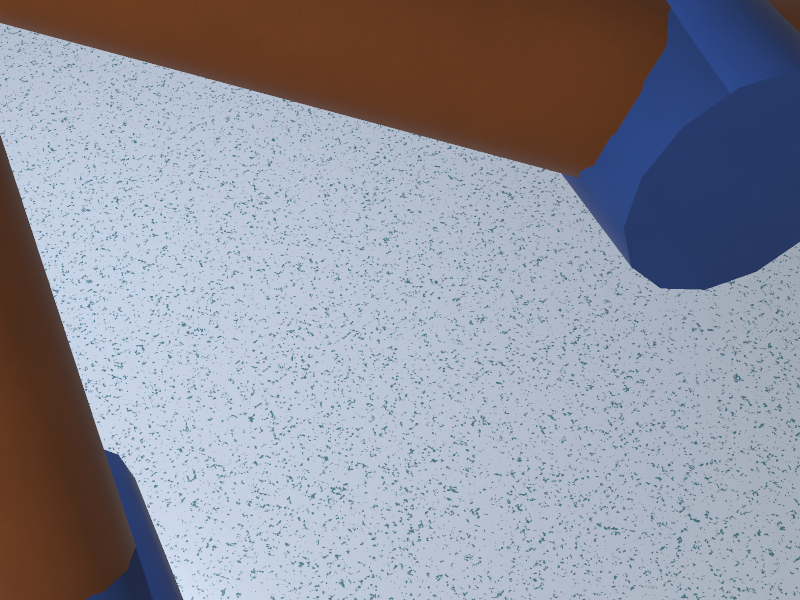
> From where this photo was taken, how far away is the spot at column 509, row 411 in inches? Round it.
42
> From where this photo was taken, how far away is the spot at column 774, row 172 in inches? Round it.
24
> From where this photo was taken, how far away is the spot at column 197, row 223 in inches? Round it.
47
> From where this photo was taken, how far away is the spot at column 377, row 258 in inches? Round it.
46
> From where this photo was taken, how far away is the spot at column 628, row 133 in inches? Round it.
23
